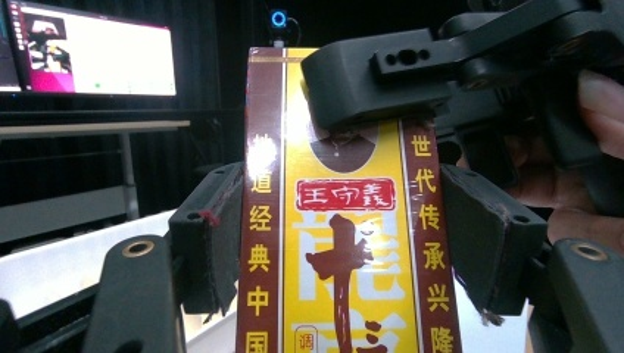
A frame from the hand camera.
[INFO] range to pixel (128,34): 1548 mm
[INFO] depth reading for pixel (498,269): 66 mm
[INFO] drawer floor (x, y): not found
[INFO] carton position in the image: (342,221)
